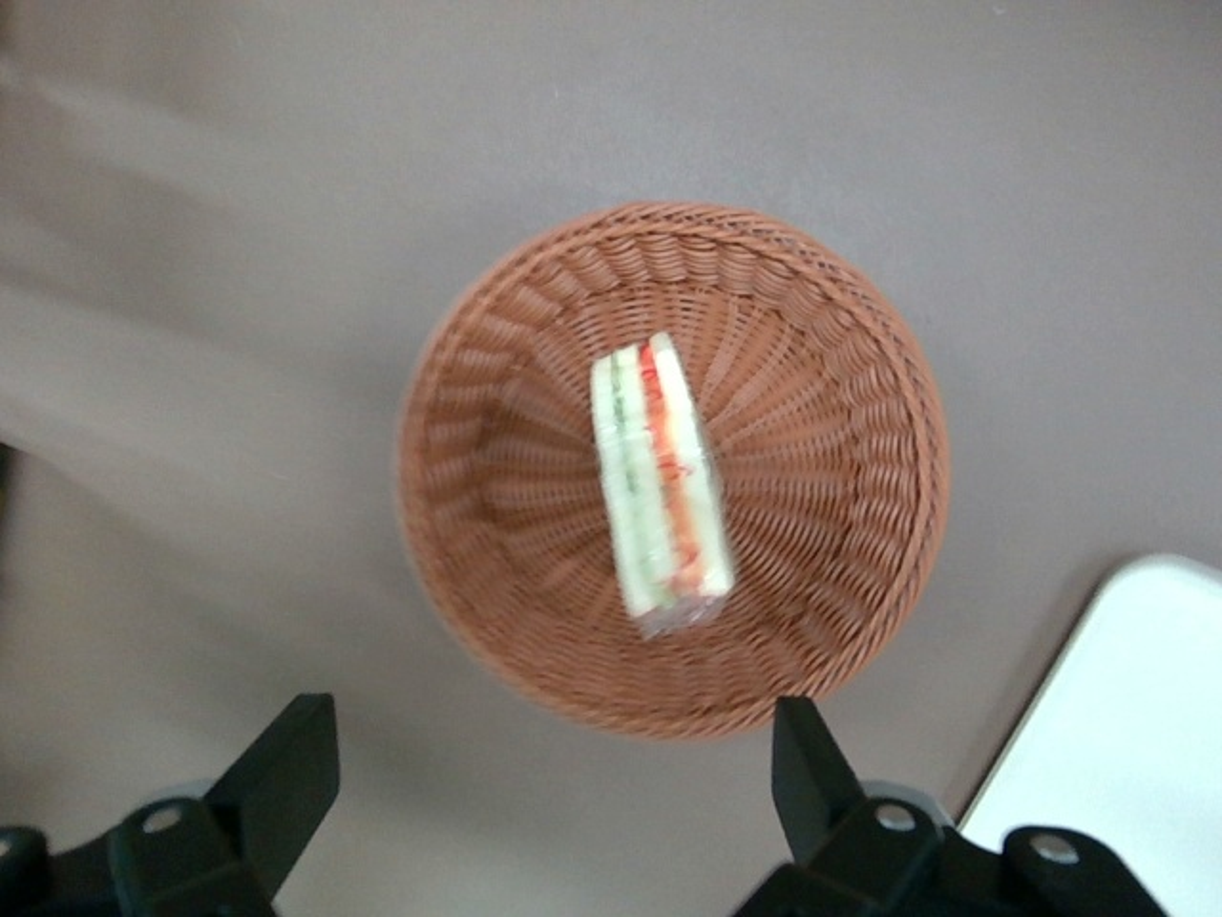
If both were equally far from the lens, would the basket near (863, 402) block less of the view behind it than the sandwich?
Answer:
no
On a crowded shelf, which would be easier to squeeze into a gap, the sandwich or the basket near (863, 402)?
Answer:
the sandwich
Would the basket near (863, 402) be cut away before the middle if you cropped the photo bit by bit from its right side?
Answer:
yes
